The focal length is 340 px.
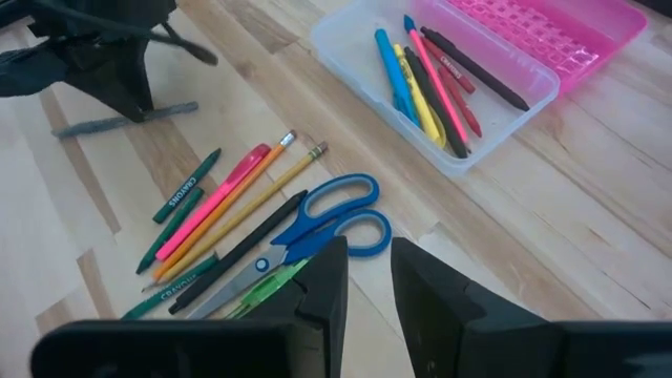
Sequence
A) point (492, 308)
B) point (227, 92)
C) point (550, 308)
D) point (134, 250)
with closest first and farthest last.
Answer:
point (492, 308) → point (550, 308) → point (134, 250) → point (227, 92)

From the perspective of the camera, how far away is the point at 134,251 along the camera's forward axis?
0.963 ft

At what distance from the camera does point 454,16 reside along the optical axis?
1.130ft

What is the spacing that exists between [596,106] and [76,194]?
20.04 inches

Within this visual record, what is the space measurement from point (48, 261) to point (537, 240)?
41.6cm

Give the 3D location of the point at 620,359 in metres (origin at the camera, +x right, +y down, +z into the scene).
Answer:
(0.030, 0.018, 0.036)

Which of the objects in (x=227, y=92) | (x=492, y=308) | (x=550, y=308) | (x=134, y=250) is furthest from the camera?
(x=227, y=92)

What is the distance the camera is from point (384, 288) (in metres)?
0.266

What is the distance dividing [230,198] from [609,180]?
0.332 m

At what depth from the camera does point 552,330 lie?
0.125 ft

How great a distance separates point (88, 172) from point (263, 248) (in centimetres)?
20.1

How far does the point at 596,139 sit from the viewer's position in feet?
1.017

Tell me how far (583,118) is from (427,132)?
0.153 m

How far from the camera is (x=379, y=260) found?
27.5 centimetres

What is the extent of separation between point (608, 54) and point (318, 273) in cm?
39.6

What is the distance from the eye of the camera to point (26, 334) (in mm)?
269

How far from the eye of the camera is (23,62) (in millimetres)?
251

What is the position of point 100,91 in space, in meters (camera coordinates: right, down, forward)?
(-0.221, -0.093, 0.315)

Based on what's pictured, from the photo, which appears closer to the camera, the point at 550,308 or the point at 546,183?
the point at 550,308

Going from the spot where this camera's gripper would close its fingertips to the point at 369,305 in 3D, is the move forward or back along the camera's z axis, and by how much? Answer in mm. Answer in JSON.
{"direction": "forward", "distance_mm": 152}

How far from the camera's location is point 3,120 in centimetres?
37.3

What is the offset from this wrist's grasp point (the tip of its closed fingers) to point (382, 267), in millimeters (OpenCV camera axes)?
(26, 42, 163)

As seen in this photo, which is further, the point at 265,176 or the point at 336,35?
the point at 336,35

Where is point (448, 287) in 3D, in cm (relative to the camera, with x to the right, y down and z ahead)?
(2.3, 2.0, 7.1)

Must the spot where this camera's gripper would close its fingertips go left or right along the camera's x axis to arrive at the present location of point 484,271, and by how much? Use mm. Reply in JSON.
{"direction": "right", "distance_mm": 106}

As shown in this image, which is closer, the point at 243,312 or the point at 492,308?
the point at 492,308

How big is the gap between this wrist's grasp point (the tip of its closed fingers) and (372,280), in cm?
16.9
